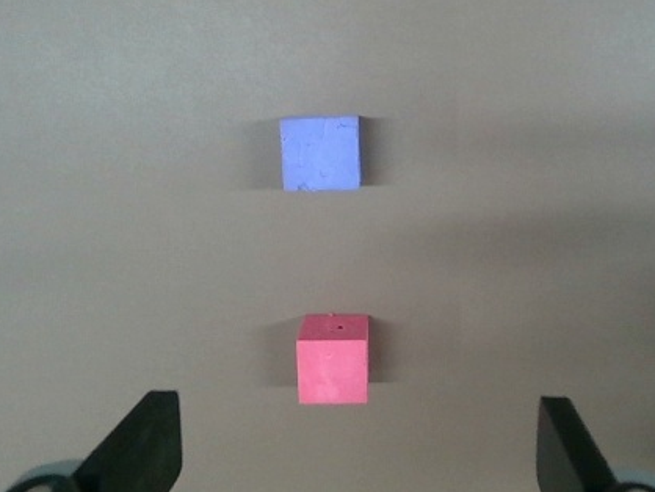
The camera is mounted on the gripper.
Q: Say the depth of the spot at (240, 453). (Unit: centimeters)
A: ~62.8 centimeters
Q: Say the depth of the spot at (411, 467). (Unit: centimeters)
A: ~61.8 centimeters
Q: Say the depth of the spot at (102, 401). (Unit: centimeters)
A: ~62.4 centimeters
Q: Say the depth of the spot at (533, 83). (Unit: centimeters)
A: ~51.4 centimeters
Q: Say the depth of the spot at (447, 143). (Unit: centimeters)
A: ~53.4 centimeters
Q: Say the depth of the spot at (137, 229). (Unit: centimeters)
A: ~57.7 centimeters
